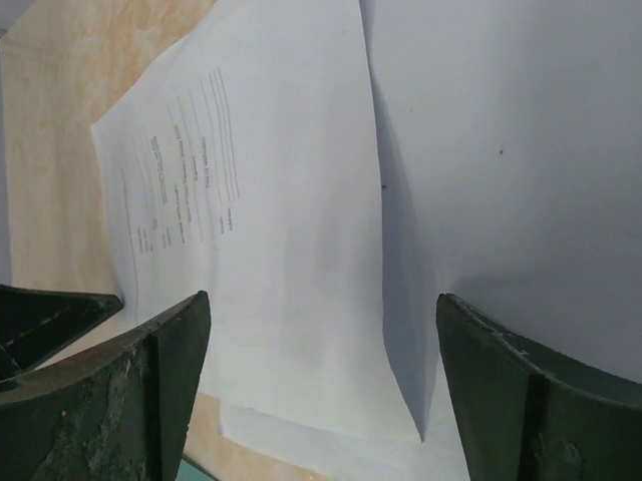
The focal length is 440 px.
Guess how far the printed sheet located at (211, 200) is from the lens.
[A] 25 cm
[B] 52 cm
-> A
At what distance from the camera does the nearly blank sheet located at (591, 150) appear?
[A] 11 cm
[B] 20 cm
-> A
Camera-to-spot at pixel (371, 26) range?
[A] 10 cm
[B] 16 cm
[C] 44 cm
[D] 27 cm
-> B
What is the range offset of the spot at pixel (131, 23) behind the spot at pixel (558, 417)?
[A] 6 cm
[B] 48 cm
[C] 24 cm
[D] 12 cm
-> C
